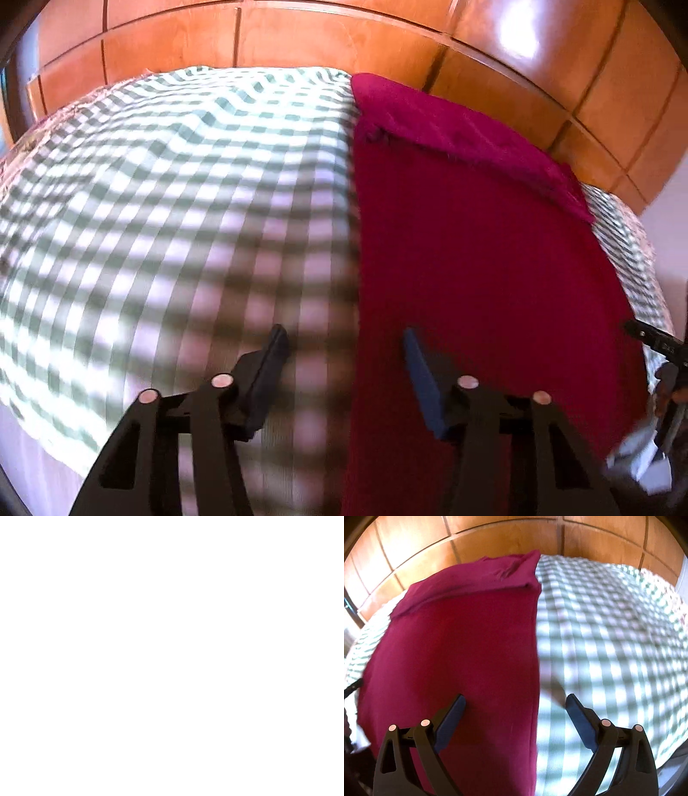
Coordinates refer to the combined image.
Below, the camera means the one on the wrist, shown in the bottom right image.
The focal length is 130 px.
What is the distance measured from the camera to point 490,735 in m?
0.100

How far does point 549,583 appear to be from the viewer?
0.217m

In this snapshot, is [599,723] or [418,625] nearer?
[599,723]

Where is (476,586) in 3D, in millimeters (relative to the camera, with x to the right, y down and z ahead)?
(-72, -132, 207)

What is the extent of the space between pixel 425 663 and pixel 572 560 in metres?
0.432

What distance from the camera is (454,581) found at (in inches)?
8.33

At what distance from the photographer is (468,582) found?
0.208 metres

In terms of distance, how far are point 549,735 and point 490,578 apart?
248 millimetres

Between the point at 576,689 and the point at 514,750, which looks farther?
the point at 576,689

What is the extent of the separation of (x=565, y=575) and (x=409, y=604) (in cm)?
36.9

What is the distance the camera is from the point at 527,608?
165 mm

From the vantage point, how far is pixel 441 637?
0.162 metres

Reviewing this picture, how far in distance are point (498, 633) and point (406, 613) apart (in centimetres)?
27.2

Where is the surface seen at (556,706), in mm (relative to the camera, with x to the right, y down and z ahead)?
(36, 42, 111)

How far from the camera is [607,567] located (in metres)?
0.268

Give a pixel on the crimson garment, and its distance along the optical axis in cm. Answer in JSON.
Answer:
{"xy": [455, 649], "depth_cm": 14.8}

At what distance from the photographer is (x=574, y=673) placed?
0.124 m

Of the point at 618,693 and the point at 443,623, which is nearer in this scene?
the point at 618,693
